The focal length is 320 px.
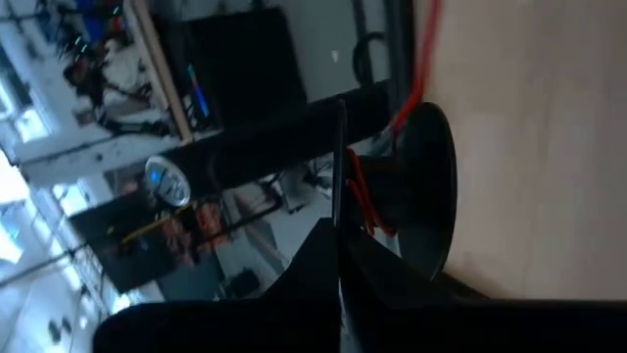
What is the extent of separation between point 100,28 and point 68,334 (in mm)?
3388

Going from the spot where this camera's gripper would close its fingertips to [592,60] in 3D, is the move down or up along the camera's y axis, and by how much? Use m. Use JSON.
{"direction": "up", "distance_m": 0.086}

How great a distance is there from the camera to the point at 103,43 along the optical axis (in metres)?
2.601

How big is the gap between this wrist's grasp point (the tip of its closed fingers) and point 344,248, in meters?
0.024

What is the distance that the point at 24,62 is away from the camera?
3213mm

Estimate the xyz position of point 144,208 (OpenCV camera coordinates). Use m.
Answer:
(-1.153, 0.197, 2.125)

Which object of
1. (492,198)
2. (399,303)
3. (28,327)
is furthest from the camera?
(28,327)

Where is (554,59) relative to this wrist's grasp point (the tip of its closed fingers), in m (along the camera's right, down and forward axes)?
(0.136, -0.092, 0.082)

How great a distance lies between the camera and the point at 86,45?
2641 millimetres

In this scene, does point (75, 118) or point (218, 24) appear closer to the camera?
point (218, 24)

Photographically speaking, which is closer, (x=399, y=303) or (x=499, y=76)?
(x=399, y=303)

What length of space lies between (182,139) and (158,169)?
148.3 cm

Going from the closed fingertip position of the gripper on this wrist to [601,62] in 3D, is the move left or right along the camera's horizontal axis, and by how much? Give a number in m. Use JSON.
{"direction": "right", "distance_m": 0.149}

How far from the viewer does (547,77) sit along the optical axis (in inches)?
7.83

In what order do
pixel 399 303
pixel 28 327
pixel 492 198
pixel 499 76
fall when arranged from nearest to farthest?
1. pixel 399 303
2. pixel 499 76
3. pixel 492 198
4. pixel 28 327

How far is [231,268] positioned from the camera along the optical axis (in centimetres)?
481.8

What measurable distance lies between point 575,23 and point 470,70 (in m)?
0.068

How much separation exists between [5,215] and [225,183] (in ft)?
13.643

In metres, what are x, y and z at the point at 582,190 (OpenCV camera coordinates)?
(0.174, 0.008, 0.205)

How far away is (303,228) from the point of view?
2794mm

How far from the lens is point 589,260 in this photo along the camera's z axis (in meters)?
0.217

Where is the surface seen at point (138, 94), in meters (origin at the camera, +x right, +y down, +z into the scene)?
(-1.504, -0.718, 2.674)

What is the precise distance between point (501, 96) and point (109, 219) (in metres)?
2.332

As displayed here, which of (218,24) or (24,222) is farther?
(24,222)

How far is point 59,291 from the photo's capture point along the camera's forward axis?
3.667m

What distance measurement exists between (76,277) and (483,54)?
4.811 meters

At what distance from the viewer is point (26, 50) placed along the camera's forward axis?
320.8 cm
